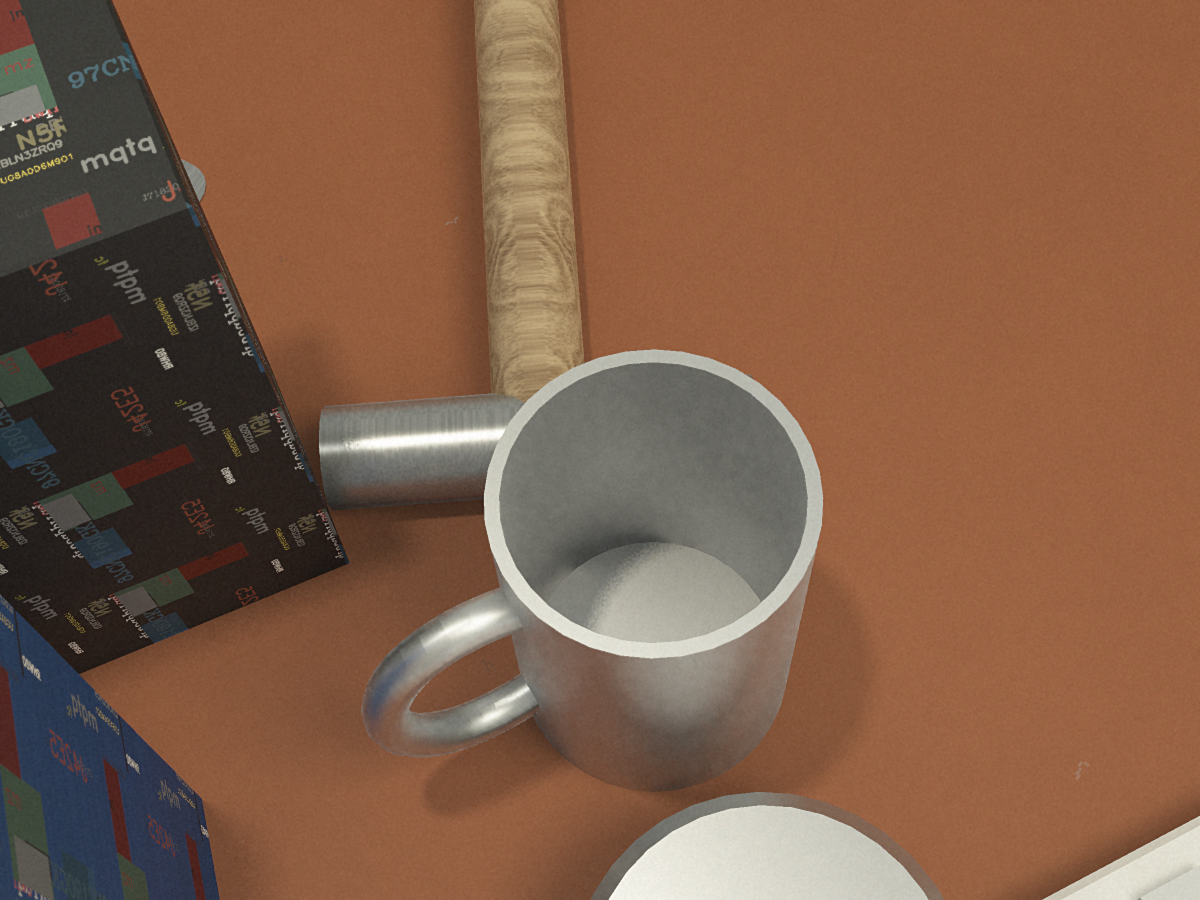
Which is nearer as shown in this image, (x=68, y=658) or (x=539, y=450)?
(x=539, y=450)

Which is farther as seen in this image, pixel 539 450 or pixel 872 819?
pixel 872 819

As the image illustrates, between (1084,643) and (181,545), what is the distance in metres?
0.220

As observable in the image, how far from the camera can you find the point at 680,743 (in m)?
0.357

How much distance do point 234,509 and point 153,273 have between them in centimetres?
9.4

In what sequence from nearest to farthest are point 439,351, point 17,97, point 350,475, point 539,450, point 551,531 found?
point 17,97, point 539,450, point 551,531, point 350,475, point 439,351

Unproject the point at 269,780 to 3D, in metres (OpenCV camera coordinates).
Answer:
(-0.080, 0.080, 0.397)

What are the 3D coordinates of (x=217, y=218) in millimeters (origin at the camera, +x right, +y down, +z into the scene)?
(-110, -67, 471)

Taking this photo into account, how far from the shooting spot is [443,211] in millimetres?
470

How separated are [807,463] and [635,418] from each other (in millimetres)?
48

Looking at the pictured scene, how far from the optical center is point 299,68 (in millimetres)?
494

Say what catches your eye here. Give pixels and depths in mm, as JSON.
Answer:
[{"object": "hammer", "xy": [517, 285], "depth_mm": 428}]

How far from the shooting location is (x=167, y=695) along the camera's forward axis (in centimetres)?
40.7

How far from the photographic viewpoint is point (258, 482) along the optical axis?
366 mm

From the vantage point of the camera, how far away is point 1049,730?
39.6 centimetres

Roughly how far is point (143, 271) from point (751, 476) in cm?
14.0

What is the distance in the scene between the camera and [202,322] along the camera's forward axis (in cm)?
30.7

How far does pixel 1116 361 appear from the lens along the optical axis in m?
0.441
